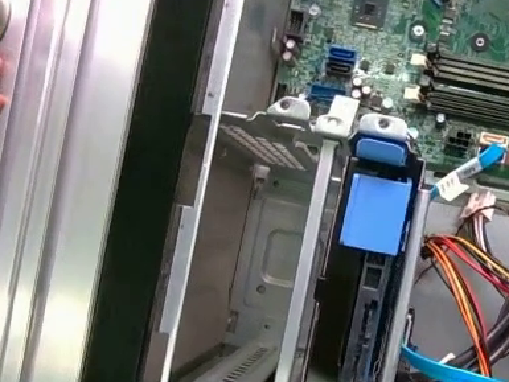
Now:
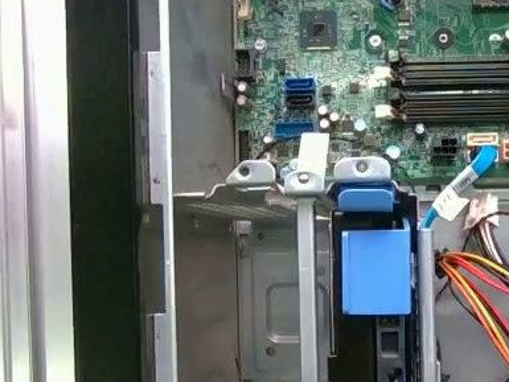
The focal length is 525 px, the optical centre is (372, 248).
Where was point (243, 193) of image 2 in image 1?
[277, 128]
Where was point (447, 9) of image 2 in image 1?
[489, 17]
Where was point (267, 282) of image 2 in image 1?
[272, 226]
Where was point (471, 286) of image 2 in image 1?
[453, 265]
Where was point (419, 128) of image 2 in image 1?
[440, 118]
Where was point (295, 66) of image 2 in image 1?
[341, 37]
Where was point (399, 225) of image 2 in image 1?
[403, 180]
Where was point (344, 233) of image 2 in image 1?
[355, 175]
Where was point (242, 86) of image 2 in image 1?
[290, 44]
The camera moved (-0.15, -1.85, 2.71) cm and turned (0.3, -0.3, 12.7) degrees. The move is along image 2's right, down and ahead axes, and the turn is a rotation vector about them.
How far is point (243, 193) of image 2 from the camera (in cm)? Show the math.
Match in image 1: (277, 128)
Lens distortion: small
Corrected for the turn = (277, 128) rotated by (-0.3, 0.3, -12.7) degrees = (256, 154)
Parallax in y = 154 - 193 = -39 px
Pixels from centre = 154 - 248 = -94 px
Depth = (focal length * move down - pixels from centre * move ahead) / parallax = (525 * (-1.85) - (-94) * 2.71) / (-39) = (-971.25 - (-254.74)) / (-39) = -716.51 / (-39) = 18.4 cm
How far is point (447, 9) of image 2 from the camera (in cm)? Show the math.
Match in image 1: (489, 17)
Lens distortion: small
Corrected for the turn = (489, 17) rotated by (-0.3, 0.3, -12.7) degrees = (438, 0)
Parallax in x = 438 - 447 = -9 px, too small to triangulate
Estimated depth ~ 30.0 cm
